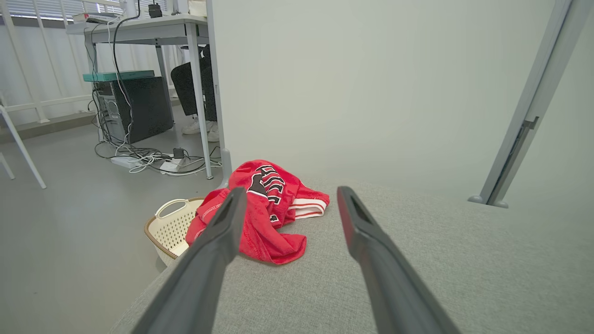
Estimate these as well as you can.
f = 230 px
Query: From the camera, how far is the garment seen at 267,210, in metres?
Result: 0.320 metres
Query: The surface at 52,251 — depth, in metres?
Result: 0.799 metres
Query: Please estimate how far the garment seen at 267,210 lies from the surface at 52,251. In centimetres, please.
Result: 102.4 centimetres
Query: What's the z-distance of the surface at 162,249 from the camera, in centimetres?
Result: 59.7 centimetres
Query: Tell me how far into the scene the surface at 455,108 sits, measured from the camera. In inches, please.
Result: 25.6 inches
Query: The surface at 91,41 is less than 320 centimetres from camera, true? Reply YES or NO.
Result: YES
